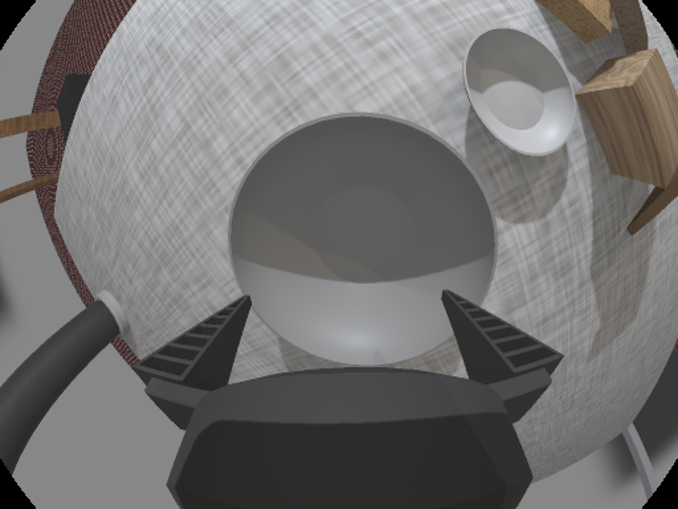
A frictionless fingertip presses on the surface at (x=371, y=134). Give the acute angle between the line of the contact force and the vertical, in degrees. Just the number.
56
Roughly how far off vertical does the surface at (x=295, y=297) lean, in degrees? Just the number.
44
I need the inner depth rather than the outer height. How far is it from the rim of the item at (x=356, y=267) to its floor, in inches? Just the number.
1.8
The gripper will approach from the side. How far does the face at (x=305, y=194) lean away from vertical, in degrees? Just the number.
53
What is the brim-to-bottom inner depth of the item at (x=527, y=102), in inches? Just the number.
0.7
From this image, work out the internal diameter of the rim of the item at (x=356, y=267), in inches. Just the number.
6.0
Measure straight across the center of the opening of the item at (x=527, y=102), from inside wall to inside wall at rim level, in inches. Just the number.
3.3
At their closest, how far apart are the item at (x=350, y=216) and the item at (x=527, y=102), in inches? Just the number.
1.4
